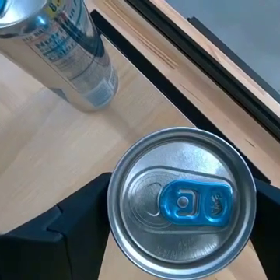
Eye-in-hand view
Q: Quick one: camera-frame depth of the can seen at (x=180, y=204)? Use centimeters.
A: About 8.6 cm
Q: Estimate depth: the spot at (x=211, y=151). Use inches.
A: About 3.5 in
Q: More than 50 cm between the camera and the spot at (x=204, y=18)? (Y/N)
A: Y
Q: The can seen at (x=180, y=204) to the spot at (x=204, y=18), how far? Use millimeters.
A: About 1407 mm
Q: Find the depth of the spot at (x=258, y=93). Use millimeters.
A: About 357 mm
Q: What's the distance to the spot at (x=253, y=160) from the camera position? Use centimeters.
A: About 35.7 cm
